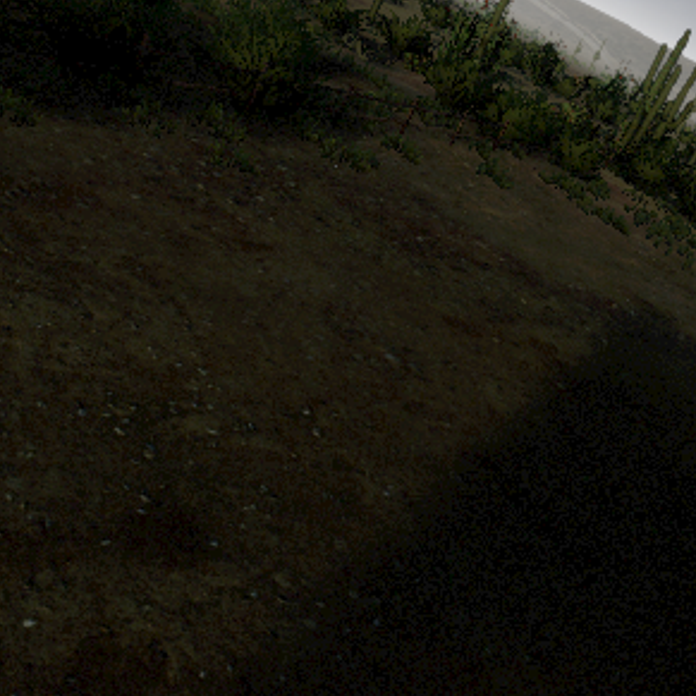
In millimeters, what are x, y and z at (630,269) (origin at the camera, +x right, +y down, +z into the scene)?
(6725, -1912, 17270)

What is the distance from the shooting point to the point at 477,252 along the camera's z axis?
42.0ft

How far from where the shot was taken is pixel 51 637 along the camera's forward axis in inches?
163

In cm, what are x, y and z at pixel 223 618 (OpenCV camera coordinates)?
(-67, 152, 457)

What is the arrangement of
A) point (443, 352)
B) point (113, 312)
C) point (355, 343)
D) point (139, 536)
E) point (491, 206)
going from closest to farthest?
point (139, 536)
point (113, 312)
point (355, 343)
point (443, 352)
point (491, 206)

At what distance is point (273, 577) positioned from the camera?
194 inches

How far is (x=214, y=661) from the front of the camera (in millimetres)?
4329

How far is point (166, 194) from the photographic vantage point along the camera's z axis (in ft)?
31.4

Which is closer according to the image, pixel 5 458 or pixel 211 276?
pixel 5 458

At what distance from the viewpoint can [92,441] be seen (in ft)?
17.7

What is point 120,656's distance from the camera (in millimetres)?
4171

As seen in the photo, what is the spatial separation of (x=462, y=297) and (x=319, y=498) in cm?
522

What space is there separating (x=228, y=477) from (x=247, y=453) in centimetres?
34

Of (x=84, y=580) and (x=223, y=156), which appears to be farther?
(x=223, y=156)

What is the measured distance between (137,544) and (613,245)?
1676 cm

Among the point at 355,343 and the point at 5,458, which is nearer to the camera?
the point at 5,458

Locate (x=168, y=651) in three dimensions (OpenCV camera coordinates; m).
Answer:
(-0.90, 1.58, 4.27)

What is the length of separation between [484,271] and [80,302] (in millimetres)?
6837

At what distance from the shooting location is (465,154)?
19963 millimetres

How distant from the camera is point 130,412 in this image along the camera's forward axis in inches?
228

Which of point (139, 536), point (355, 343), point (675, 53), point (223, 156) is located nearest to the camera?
point (139, 536)

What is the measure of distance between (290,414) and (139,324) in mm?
1464

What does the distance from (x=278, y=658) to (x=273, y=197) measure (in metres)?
7.80
